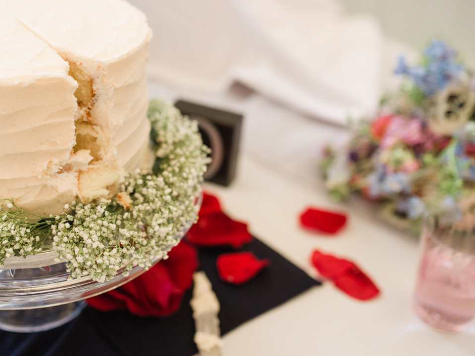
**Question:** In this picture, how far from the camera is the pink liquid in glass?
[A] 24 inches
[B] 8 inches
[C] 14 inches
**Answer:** A

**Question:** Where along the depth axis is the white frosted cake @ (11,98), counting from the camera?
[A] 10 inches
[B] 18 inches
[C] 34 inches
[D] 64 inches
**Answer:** B

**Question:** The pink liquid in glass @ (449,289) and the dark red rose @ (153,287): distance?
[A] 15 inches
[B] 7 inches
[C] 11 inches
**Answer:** C

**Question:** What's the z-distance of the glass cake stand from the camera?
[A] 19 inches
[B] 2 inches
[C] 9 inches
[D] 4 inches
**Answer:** A

